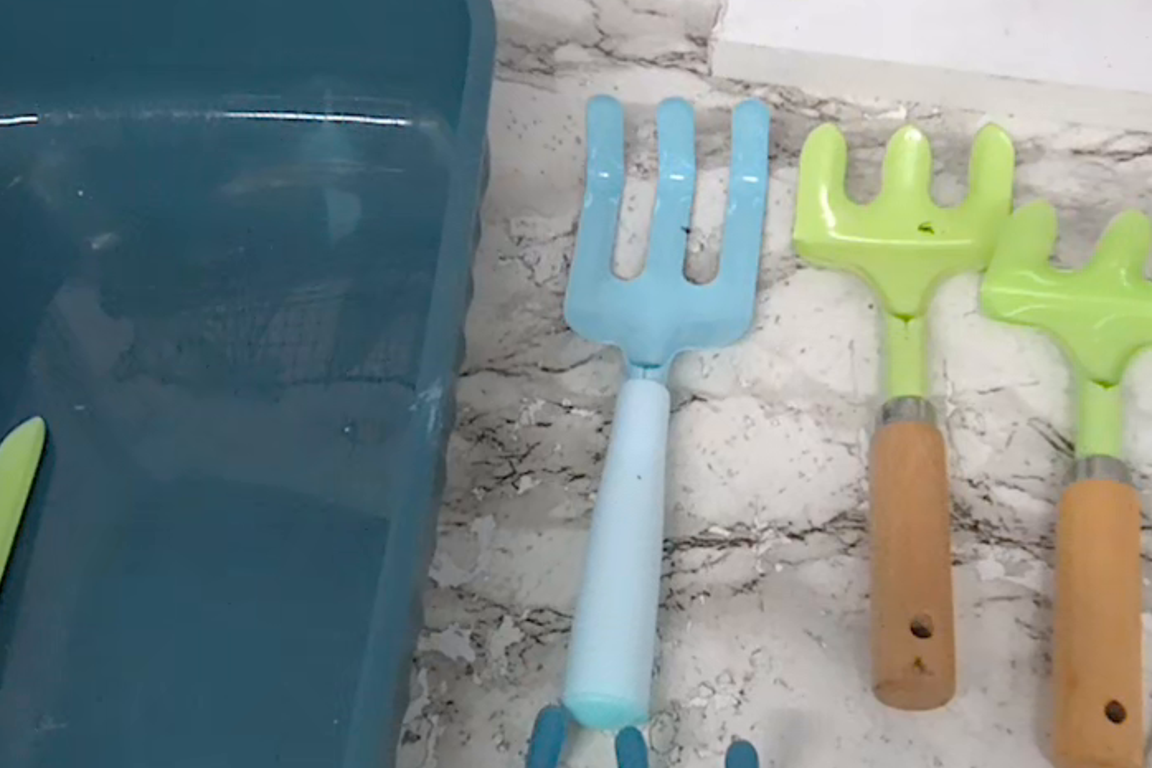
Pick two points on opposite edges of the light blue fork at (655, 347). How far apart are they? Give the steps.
Physical size ≈ 20.7 cm
Opposite edges: (612, 726), (684, 101)
Size in the image = sqrt((684 - 612)^2 + (726 - 101)^2) = 629 px
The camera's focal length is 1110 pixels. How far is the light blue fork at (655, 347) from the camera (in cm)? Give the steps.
Depth = focal length * physical size / size in the image = 1110 * 20.7 / 629 = 36.5 cm
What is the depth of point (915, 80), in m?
0.404
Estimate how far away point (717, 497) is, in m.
0.350
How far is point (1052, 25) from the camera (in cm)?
40.2
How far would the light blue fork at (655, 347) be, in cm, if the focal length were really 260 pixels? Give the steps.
Depth = focal length * physical size / size in the image = 260 * 20.7 / 629 = 8.6 cm
